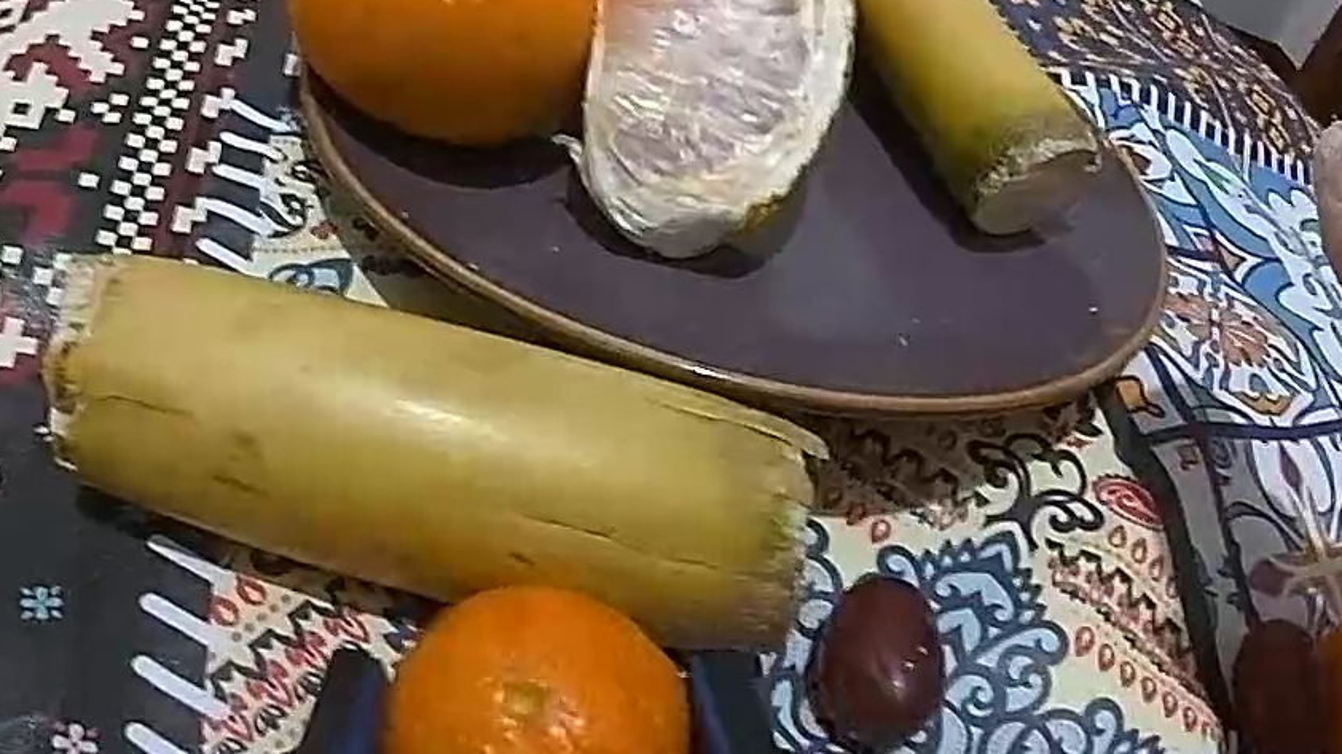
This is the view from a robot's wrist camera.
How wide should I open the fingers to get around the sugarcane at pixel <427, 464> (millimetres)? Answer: roughly 36 mm
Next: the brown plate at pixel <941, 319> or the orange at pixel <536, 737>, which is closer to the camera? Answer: the orange
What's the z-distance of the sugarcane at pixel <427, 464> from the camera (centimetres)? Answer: roughly 12.0 cm
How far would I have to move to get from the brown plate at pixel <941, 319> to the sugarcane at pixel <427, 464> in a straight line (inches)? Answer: roughly 4.3 in
